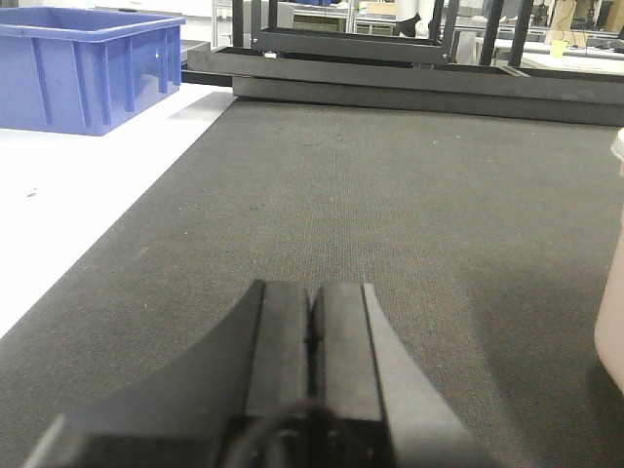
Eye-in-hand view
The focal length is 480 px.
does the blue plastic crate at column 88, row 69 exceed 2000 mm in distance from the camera no
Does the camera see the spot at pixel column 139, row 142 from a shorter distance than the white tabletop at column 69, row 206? no
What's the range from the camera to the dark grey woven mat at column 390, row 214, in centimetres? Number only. 51.3
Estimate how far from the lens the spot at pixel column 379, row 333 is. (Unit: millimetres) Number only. 94
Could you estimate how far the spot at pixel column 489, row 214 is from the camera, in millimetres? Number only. 528
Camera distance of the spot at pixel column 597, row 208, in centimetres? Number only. 55.5
